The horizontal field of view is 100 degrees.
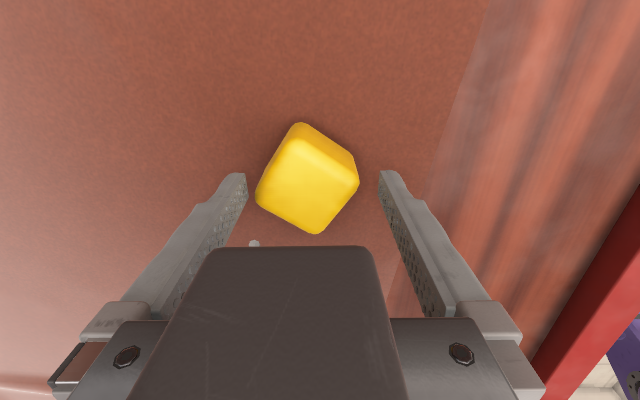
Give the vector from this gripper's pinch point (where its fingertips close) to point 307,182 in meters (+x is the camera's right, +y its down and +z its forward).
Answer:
(-0.002, 0.000, -0.017)

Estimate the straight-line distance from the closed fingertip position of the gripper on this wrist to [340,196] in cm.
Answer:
2.2

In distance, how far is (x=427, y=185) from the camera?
0.213 metres

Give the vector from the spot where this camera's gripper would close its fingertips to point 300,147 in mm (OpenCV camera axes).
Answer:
(-6, -18, -25)

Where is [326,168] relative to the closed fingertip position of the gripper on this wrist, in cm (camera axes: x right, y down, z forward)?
(0.8, -0.7, -2.0)

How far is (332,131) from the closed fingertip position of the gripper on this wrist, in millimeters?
45

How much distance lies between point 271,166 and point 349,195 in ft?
0.156

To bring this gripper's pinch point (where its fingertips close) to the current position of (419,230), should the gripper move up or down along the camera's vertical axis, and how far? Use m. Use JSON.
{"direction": "down", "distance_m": 0.022}

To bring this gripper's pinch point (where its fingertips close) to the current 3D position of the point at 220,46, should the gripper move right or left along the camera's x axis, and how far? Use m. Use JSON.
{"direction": "left", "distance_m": 0.056}

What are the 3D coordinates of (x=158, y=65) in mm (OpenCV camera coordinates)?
(-101, -84, 169)

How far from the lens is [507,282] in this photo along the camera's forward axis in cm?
26.3

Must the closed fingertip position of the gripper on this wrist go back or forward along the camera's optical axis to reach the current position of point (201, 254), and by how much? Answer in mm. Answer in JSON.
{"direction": "back", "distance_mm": 65}

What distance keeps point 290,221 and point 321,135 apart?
0.059m

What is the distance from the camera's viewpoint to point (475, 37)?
0.160 meters

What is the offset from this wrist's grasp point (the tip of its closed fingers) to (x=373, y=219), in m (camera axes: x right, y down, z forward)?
(0.049, 0.026, 0.055)

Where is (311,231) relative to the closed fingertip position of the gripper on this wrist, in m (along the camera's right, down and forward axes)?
(-0.001, 0.030, 0.000)

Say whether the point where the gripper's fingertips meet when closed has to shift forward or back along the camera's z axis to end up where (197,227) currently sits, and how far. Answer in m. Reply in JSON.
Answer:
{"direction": "back", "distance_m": 0.056}

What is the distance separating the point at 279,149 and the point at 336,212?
0.050 metres

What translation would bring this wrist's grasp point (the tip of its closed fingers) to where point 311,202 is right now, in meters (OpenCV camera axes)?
(0.000, 0.011, -0.011)

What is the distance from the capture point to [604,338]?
0.264m
